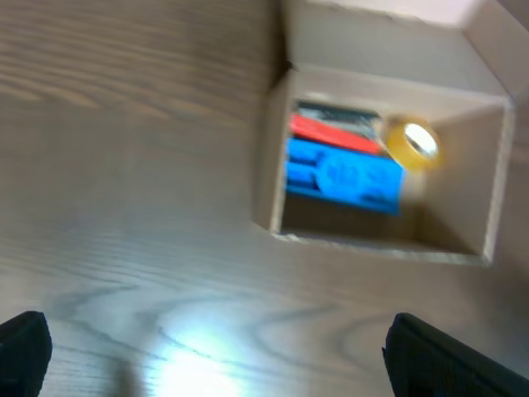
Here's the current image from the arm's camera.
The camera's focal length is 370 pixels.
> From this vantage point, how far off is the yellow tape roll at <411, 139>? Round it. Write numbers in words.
Thirty-eight centimetres.
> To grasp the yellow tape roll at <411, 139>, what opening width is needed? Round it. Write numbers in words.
Five centimetres.
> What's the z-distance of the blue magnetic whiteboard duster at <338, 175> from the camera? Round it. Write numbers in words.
Thirty-seven centimetres.
